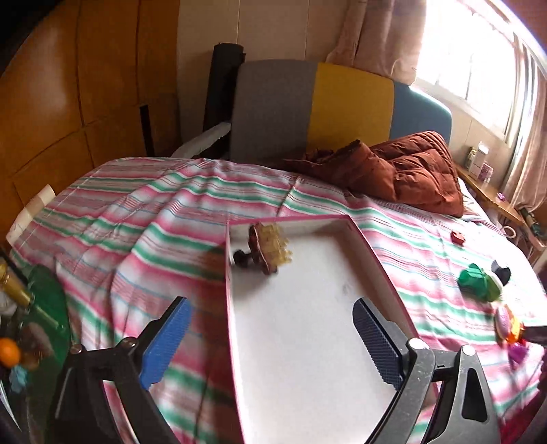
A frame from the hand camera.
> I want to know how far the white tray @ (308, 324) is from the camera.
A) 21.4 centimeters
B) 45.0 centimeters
A) 21.4 centimeters
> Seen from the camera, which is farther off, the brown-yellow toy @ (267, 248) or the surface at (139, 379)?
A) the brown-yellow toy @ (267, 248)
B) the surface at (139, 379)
A) the brown-yellow toy @ (267, 248)
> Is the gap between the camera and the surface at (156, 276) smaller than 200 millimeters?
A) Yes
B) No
B) No
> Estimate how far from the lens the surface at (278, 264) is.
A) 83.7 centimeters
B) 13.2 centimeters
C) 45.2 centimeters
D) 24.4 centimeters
D) 24.4 centimeters
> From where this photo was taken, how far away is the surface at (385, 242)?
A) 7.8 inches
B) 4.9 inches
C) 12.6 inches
C) 12.6 inches
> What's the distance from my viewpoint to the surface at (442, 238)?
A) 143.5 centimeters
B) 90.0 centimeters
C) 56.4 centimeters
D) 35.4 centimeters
D) 35.4 centimeters
